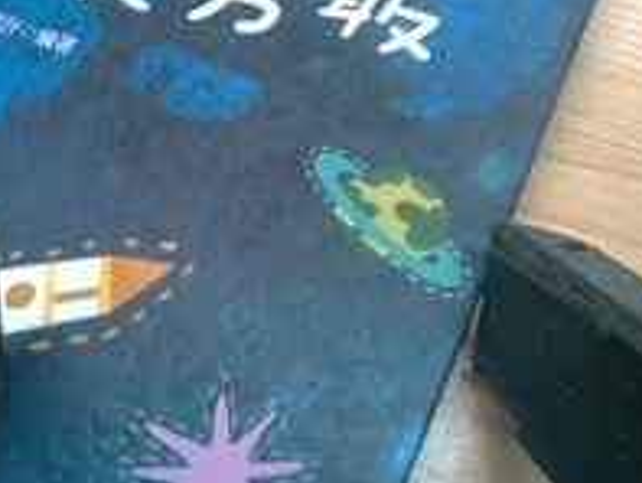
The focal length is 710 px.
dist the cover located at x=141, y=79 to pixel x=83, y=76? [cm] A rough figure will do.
1 centimeter.
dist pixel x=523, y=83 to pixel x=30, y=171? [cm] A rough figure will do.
8 centimeters.
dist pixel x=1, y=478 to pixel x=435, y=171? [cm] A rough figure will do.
8 centimeters.
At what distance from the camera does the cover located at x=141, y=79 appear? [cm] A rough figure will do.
13 centimeters.
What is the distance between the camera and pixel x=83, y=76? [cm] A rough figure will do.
13 centimeters.
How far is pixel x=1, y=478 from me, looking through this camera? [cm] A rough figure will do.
9 centimeters.
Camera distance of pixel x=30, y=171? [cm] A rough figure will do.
12 centimeters.
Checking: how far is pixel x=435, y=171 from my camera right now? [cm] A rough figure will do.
12 centimeters.
